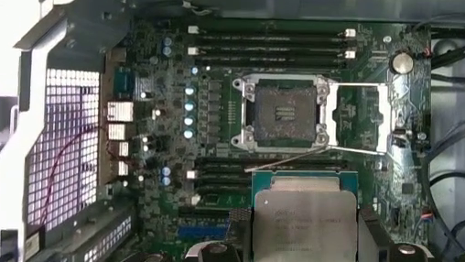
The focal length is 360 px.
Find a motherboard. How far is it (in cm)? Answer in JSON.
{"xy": [234, 97], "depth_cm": 35.3}
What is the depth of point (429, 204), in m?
0.349
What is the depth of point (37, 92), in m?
0.217
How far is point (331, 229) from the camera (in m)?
0.150
